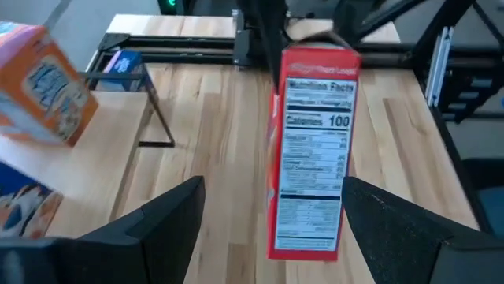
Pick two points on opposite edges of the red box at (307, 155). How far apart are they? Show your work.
Actual size: about 12.3 cm
Edges: (296, 259), (319, 44)
Size in the image = sqrt((319 - 296)^2 + (259 - 44)^2) = 216 px
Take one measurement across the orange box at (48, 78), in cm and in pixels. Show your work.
Actual size: about 12.3 cm
Edges: (48, 34), (48, 143)
Size in the image = 143 - 34 = 109 px
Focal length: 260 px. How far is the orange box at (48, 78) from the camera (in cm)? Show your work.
Depth = focal length * actual size / size in the image = 260 * 12.3 / 109 = 29.3 cm
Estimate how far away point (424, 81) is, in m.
0.581
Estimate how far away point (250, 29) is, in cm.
58.2
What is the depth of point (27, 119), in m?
0.259
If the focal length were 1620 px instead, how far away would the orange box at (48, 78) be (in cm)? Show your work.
Depth = focal length * actual size / size in the image = 1620 * 12.3 / 109 = 182.8 cm
